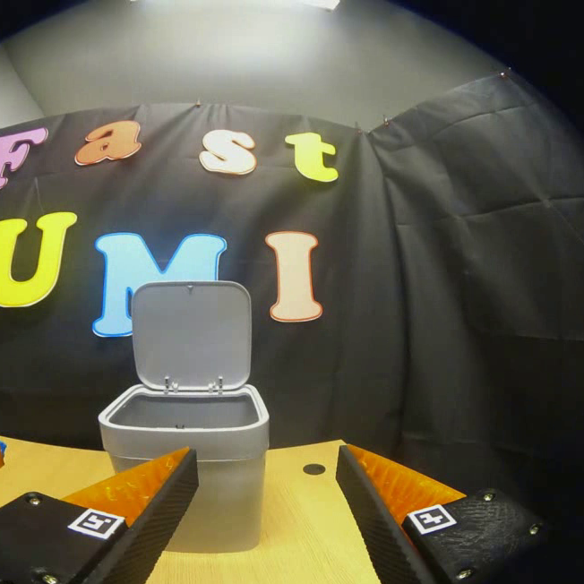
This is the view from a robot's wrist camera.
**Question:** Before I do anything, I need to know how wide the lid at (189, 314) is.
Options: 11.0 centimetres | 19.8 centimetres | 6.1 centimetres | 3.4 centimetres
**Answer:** 19.8 centimetres

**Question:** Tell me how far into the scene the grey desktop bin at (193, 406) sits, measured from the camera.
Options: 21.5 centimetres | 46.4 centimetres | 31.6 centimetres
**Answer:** 46.4 centimetres

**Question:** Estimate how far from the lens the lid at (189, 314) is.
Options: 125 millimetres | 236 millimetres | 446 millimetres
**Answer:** 446 millimetres

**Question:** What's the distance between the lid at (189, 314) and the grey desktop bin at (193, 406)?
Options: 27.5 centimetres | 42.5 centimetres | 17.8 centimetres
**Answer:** 17.8 centimetres

